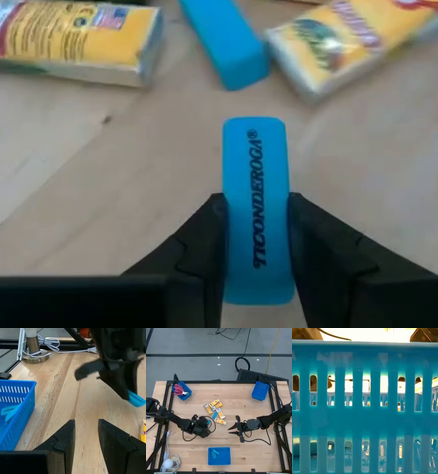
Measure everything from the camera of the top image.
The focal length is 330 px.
From end to end, how long is the light-blue eraser at pixel (256, 154)?
Answer: Around 2.0 in
Would you mind estimating how wide the light-blue eraser at pixel (256, 154) is?
Answer: Around 0.6 in
